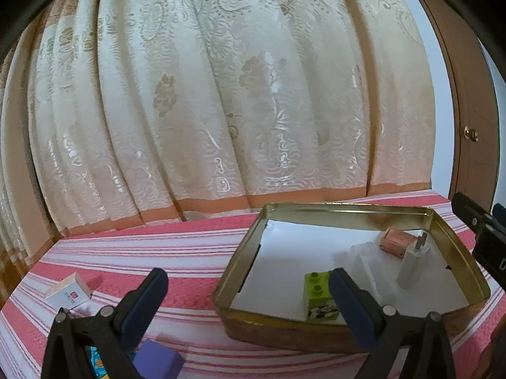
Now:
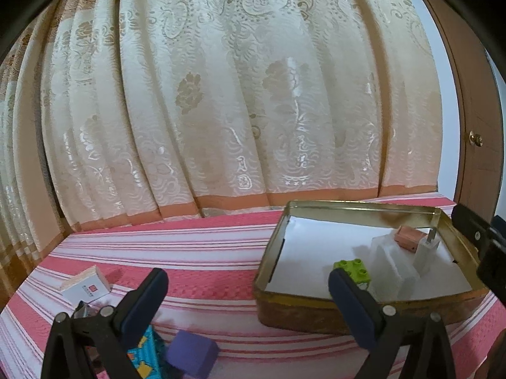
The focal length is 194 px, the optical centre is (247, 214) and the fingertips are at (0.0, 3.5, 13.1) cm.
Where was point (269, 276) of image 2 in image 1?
[238, 287]
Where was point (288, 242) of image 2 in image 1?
[264, 249]
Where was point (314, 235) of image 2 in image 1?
[294, 240]
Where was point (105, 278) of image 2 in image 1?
[86, 285]
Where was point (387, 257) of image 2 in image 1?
[365, 269]
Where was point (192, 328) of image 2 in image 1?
[160, 337]
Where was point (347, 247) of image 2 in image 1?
[328, 253]
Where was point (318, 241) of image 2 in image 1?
[297, 246]
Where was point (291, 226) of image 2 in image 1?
[269, 230]
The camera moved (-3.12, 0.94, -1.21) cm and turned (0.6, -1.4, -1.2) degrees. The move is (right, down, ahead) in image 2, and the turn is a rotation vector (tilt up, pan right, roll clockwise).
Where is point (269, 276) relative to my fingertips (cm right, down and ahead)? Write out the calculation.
Same point in image 1: (238, 287)
Lens distortion: small
Without the rotation = (238, 287) rotated by (-0.6, 1.4, 1.2) degrees = (241, 289)
Shift in x = 241 - 269 = -28 px
Pixels from centre = 241 - 247 = -6 px
Depth = (focal length * move right - pixels from centre * move ahead) / shift = (194 * (-3.12) - (-6) * (-1.21)) / (-28) = (-605.28 - 7.26) / (-28) = -612.54 / (-28) = 21.9 cm
Right of the camera ≈ 2.6 cm
Down from the camera ≈ 7.3 cm
From the fingertips = (right, down, depth) - fingertips = (2.6, 7.3, 21.9) - (0.0, 3.5, 13.1) = (2.6, 3.8, 8.8) cm
Would closing now pinch that exact spot? no
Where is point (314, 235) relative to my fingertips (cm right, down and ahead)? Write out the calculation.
Same point in image 1: (294, 240)
Lens distortion: too large to triangulate
Estimated depth ≈ 28.4 cm
Right of the camera ≈ 10.3 cm
Down from the camera ≈ 3.2 cm
From the fingertips = (right, down, depth) - fingertips = (10.3, 3.2, 28.4) - (0.0, 3.5, 13.1) = (10.3, -0.3, 15.3) cm
Would closing now pinch that exact spot? no
